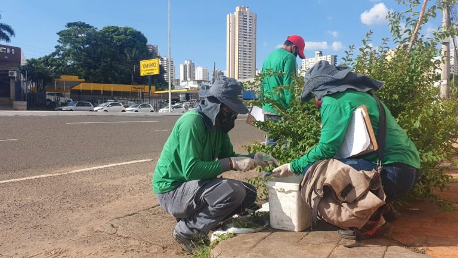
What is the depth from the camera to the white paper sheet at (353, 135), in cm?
248.2
